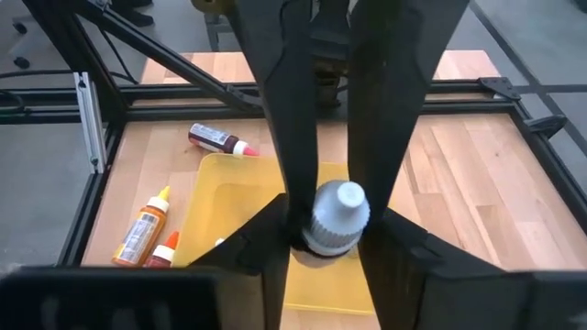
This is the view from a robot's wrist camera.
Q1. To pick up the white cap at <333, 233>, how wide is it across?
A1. around 1.4 centimeters

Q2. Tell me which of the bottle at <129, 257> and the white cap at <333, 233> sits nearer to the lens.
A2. the white cap

